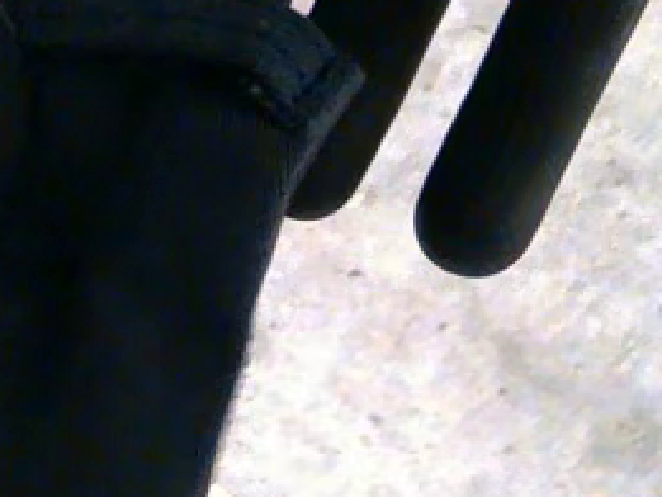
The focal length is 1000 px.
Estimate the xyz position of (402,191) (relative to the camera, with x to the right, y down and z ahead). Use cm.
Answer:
(3.5, -3.0, 53.7)

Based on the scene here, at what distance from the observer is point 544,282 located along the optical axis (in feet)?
1.74

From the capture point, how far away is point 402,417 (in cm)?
54.1

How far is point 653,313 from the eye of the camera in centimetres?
52.5

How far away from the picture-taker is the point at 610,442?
1.736 ft

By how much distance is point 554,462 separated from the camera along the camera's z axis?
53.3cm

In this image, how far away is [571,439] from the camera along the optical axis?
1.743 feet

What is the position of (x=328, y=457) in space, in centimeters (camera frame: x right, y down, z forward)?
(-0.3, 11.3, 54.7)

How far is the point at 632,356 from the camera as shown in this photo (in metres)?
0.53

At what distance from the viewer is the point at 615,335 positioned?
527mm

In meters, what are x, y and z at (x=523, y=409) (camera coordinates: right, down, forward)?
(0.096, 0.082, 0.534)

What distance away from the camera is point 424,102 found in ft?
1.75

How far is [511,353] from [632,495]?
0.09m
